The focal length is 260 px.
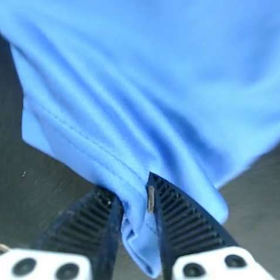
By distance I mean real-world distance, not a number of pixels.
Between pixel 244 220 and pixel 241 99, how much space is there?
0.098 metres

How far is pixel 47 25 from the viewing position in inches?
5.33

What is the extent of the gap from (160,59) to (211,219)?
0.089 m

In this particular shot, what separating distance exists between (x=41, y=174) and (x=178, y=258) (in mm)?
131

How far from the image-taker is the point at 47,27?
135 millimetres

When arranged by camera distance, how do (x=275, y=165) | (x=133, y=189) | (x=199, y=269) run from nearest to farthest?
(x=199, y=269)
(x=133, y=189)
(x=275, y=165)

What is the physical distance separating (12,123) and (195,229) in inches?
5.25

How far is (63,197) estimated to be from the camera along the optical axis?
190mm

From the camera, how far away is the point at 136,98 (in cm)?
14.3

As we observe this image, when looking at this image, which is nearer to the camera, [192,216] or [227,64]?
[192,216]

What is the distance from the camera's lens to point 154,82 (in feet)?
0.478

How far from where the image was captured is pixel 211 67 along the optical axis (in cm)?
14.3

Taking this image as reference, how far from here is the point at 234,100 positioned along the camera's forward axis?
0.483 ft

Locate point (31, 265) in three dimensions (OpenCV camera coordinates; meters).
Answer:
(-0.029, 0.034, 0.074)

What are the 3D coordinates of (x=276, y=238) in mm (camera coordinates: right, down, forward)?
(107, 77, 200)

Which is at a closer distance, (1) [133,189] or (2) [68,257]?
(2) [68,257]

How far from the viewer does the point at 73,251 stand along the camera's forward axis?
0.083 meters

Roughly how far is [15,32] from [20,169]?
90 millimetres

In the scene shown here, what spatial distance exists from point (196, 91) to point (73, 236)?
0.324 ft

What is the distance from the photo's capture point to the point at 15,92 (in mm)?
163

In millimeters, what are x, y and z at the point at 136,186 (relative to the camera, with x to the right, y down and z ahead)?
(-2, 22, 126)

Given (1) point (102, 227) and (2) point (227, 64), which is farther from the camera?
(2) point (227, 64)

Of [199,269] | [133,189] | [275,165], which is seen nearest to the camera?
[199,269]
